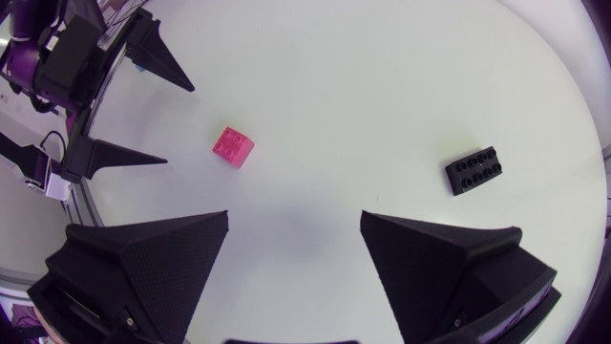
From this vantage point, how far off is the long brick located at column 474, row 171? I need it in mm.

158

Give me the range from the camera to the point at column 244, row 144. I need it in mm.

213

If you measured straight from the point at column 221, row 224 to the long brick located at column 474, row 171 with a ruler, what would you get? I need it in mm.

218

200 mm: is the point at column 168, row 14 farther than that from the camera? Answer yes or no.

yes

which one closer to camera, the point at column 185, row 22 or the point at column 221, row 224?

point at column 221, row 224

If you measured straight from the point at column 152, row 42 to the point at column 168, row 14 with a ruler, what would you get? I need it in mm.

474

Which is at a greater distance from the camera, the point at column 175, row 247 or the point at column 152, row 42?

point at column 152, row 42

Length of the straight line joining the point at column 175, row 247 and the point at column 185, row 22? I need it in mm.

500

